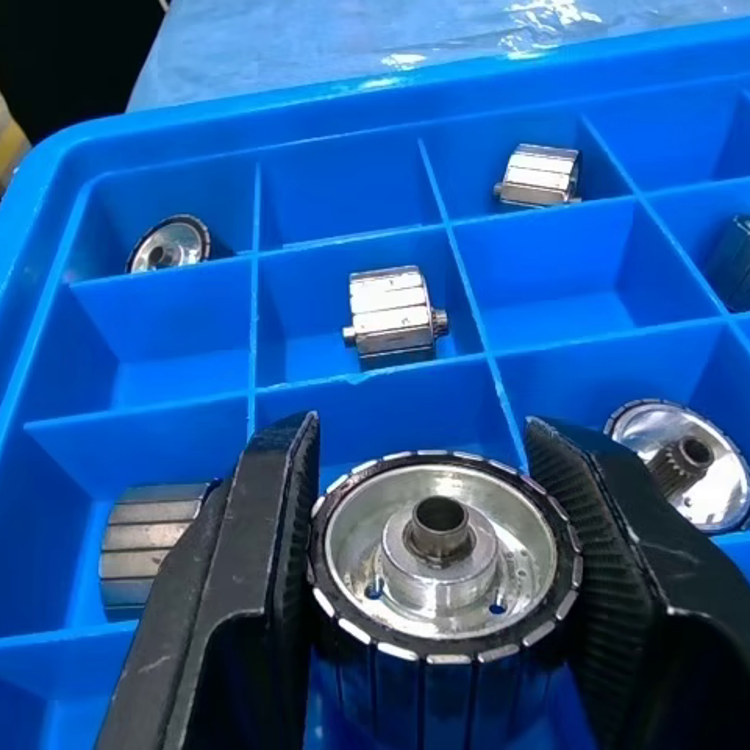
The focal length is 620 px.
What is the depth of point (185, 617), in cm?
6.0
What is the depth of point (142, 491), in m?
0.129
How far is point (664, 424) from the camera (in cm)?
13.4
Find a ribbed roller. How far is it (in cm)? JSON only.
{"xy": [444, 561], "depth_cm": 7.4}
